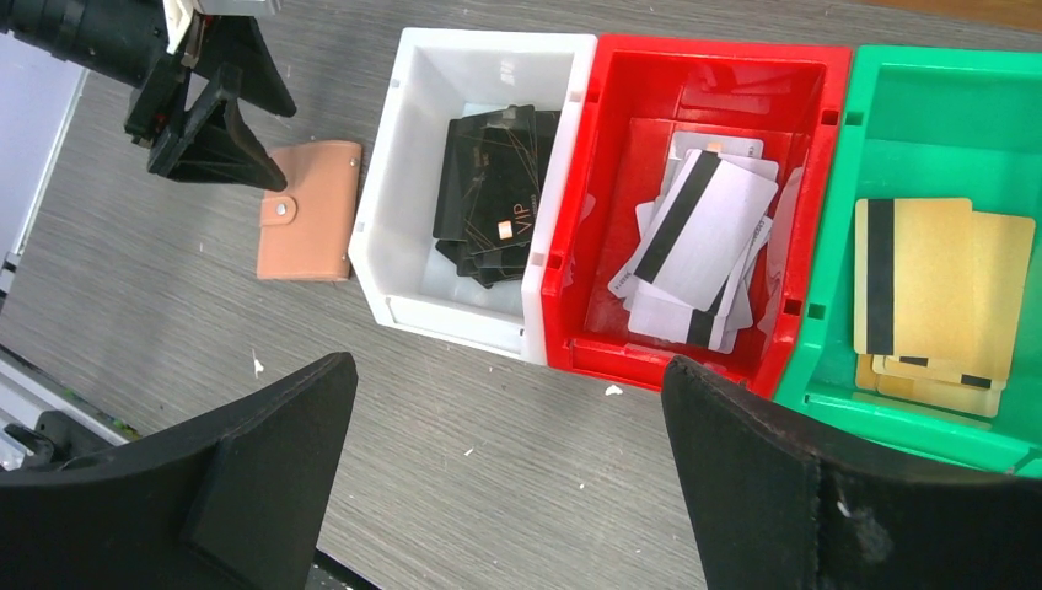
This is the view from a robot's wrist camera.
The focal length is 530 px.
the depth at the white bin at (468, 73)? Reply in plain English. Close to 0.332m.
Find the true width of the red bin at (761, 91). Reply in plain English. 0.118m
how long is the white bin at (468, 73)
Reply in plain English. 0.182m, roughly.
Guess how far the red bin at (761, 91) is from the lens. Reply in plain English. The depth is 0.277m.
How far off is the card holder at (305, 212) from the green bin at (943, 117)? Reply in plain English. I get 0.393m.
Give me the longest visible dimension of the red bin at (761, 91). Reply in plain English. About 0.178m, I think.
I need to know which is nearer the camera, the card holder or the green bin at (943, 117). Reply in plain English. The green bin is closest.
